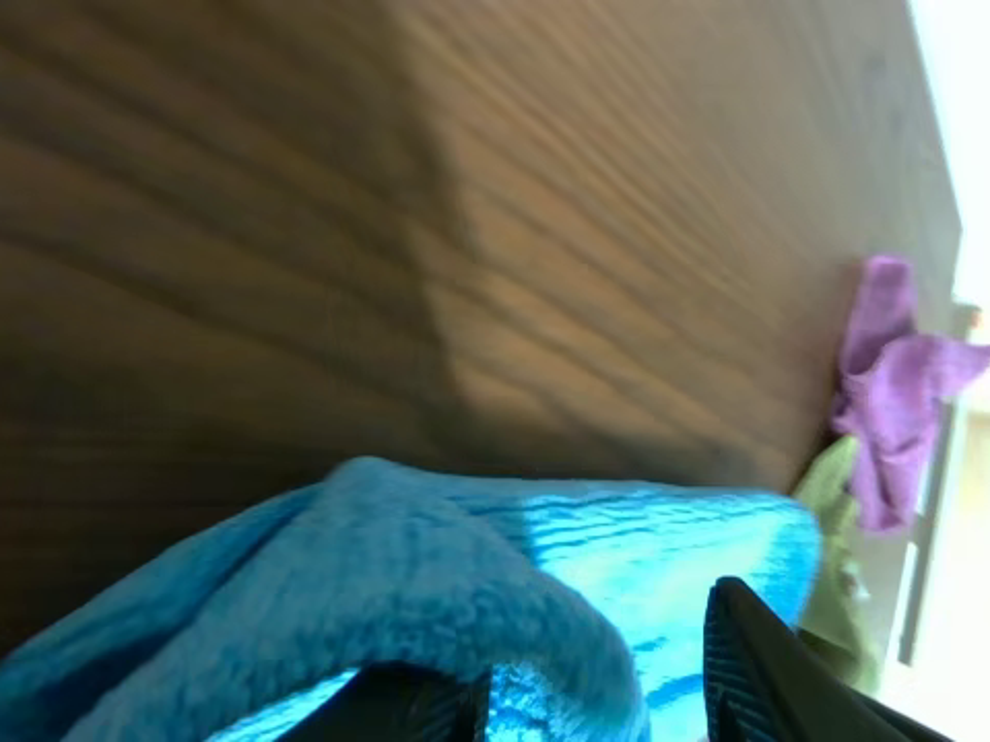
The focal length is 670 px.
The camera sees the purple cloth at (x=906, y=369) at a depth of 44.8 centimeters.
From the hand's current position, the purple cloth is to the right.
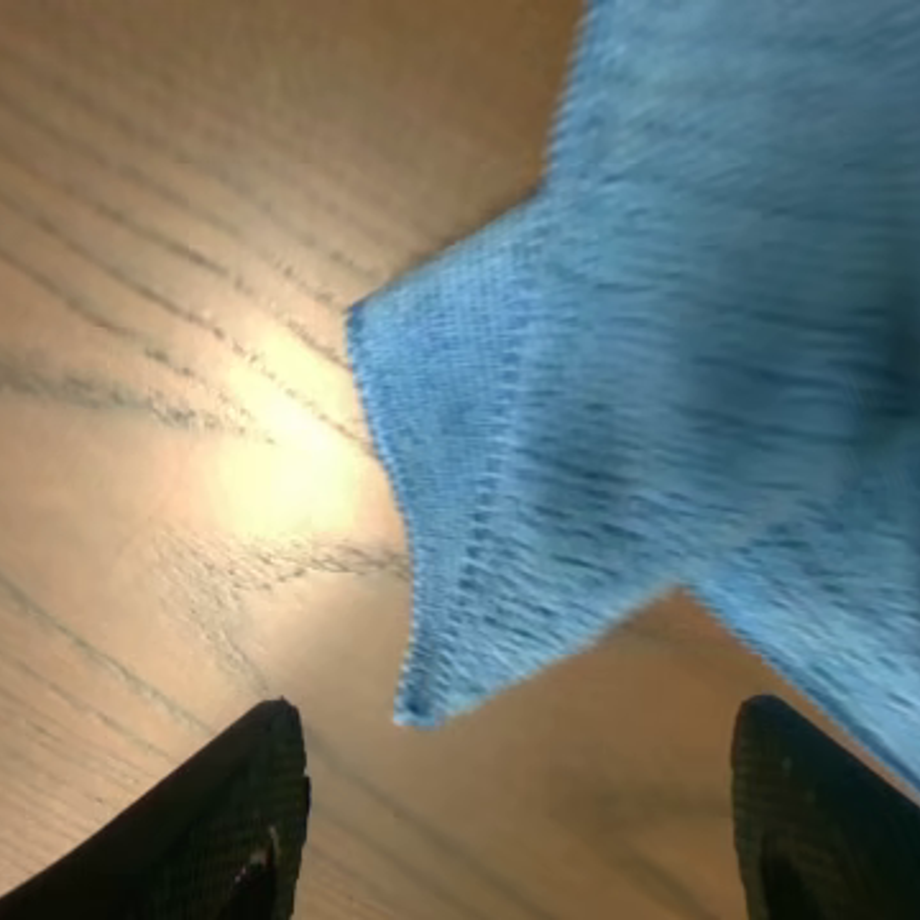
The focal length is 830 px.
The camera sees the cloth at (x=870, y=366) at a depth of 13.2 centimeters.
From the hand's current position, the cloth at (x=870, y=366) is to the right.
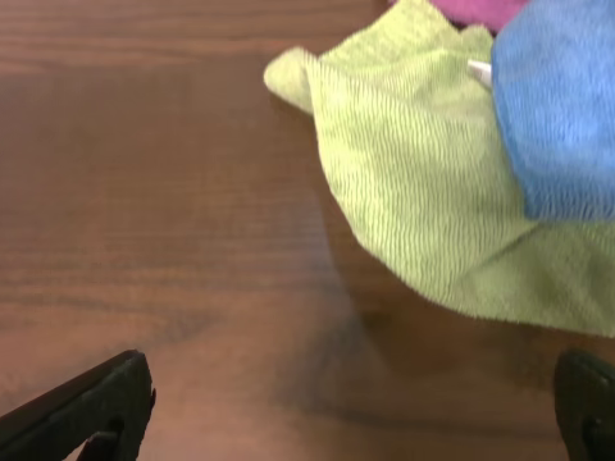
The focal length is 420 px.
The camera sees the lime-green cloth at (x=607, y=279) at a depth of 16.5 centimeters.
From the hand's current position, the lime-green cloth is to the right.
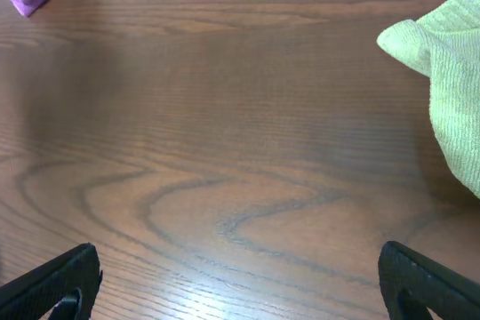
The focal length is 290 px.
The camera sees the lime-green cloth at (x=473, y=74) at a depth of 18.4 centimeters.
From the hand's current position, the lime-green cloth is to the right.
